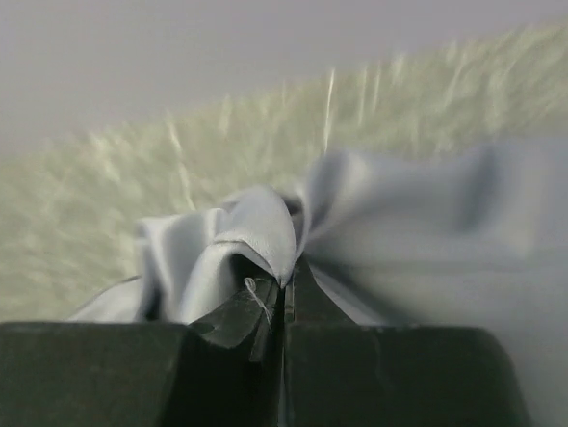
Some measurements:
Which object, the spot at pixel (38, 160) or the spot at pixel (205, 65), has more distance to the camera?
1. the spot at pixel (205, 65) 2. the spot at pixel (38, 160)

2

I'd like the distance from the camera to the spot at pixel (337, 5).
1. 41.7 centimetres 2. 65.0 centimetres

1

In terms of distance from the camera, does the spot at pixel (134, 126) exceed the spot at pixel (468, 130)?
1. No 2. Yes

2

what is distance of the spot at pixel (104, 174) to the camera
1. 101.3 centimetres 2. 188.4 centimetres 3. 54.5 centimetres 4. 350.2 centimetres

3

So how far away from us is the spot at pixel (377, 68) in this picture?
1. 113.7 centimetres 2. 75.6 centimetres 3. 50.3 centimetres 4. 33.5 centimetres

3

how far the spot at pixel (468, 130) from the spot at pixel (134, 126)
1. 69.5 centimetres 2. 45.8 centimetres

2

